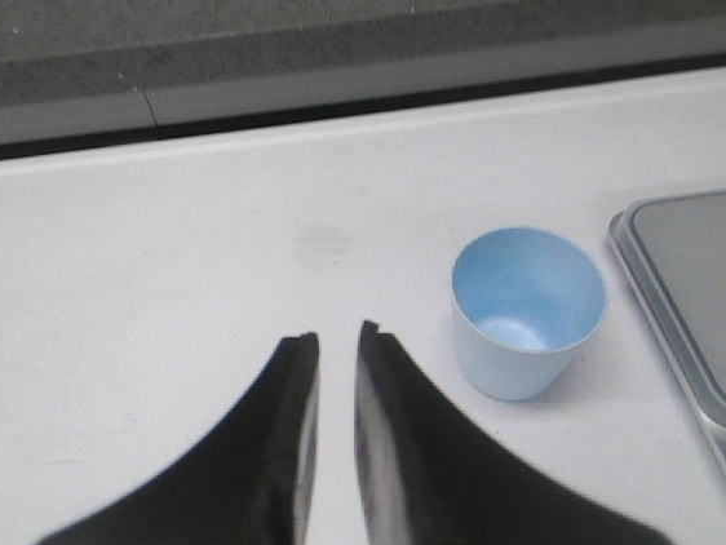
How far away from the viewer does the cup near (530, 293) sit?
37.1 cm.

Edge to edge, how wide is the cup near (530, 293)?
7.1 cm.

